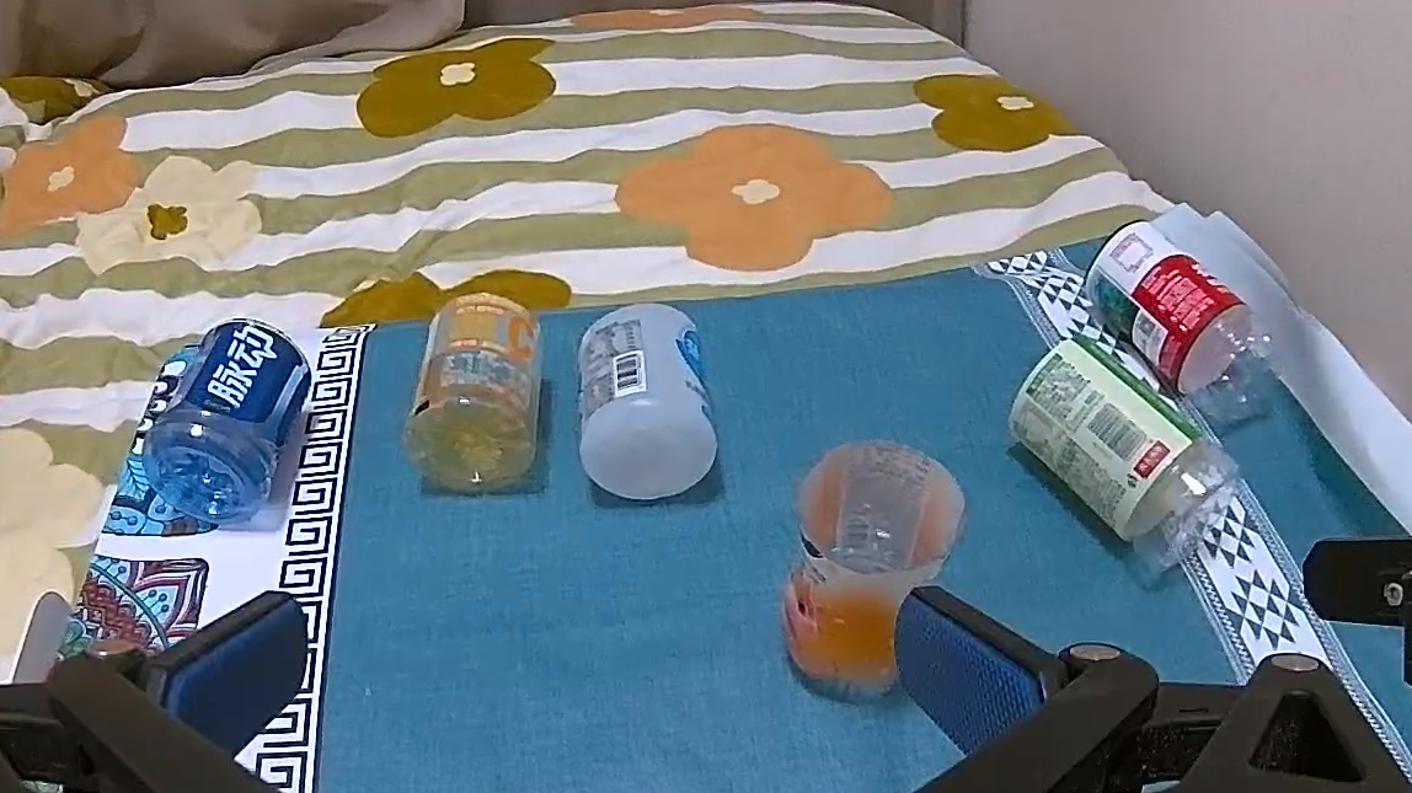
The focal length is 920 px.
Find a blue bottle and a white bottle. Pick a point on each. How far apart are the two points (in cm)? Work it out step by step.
Blue bottle: pixel (212, 450), depth ≈ 38.2 cm
White bottle: pixel (642, 389), depth ≈ 38.5 cm
Difference across the image ≈ 19.2 cm
Depth difference = 38.5 - 38.2 = 0.3 cm
Total distance = √(difference across the image² + depth difference²) = √(19.2² + 0.3²) = 19.2 cm
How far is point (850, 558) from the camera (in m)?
0.286
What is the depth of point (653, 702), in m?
0.339
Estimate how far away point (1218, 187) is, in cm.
94.2
